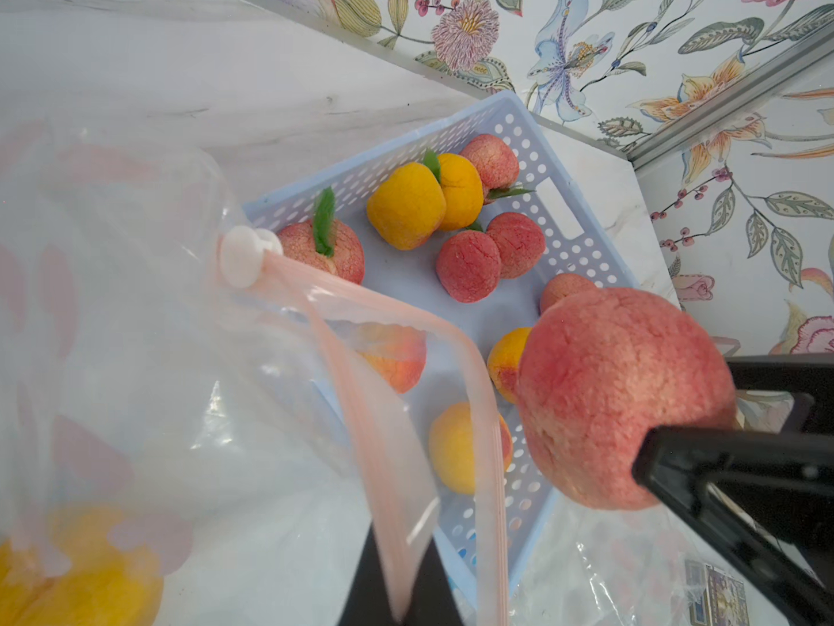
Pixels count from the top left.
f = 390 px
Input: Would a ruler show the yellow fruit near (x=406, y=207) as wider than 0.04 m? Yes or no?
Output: yes
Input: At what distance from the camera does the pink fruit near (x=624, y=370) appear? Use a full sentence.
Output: The camera sees the pink fruit near (x=624, y=370) at a depth of 0.103 m.
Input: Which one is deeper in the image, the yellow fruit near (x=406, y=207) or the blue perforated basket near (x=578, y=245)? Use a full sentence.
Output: Of the two, the blue perforated basket near (x=578, y=245) and the yellow fruit near (x=406, y=207), the farther is the blue perforated basket.
